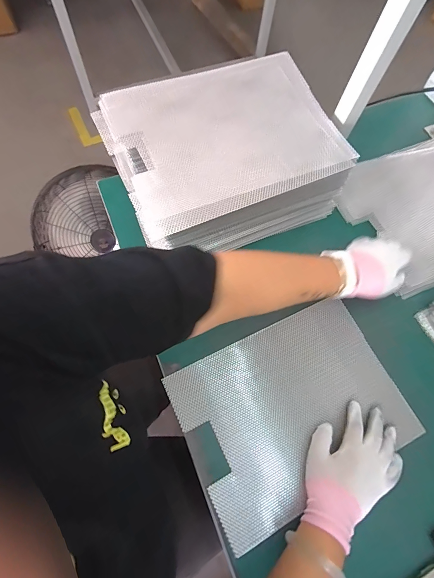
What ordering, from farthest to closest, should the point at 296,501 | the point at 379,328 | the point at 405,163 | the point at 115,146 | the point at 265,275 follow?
the point at 405,163 > the point at 379,328 > the point at 115,146 > the point at 296,501 > the point at 265,275

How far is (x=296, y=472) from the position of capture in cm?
44.4

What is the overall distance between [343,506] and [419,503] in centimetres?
19.9

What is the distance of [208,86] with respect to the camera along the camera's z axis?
1.680 feet

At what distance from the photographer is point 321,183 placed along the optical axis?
0.500m

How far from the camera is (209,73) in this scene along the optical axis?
520 millimetres

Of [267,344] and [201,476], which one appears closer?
[201,476]

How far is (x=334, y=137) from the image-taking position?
502 millimetres

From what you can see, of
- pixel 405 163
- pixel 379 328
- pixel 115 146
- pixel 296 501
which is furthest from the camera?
pixel 405 163

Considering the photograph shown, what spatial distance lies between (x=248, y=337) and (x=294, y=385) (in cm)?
10.4

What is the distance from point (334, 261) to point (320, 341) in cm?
15.0

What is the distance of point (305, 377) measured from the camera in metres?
0.504

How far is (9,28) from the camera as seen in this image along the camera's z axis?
5.820 feet

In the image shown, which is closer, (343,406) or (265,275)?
(265,275)

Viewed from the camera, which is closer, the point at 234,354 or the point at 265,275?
the point at 265,275

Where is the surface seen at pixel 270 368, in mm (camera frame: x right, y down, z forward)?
(87, 130, 504)

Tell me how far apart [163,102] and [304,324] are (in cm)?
42.5

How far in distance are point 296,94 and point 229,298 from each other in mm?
392

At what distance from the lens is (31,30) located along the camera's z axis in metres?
1.792

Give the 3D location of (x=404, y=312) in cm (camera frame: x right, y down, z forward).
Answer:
(32.6, 4.1, 54.0)

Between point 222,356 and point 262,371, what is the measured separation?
6.9cm

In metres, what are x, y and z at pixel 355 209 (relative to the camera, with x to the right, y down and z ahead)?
(0.264, -0.152, 0.595)

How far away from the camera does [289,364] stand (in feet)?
1.670
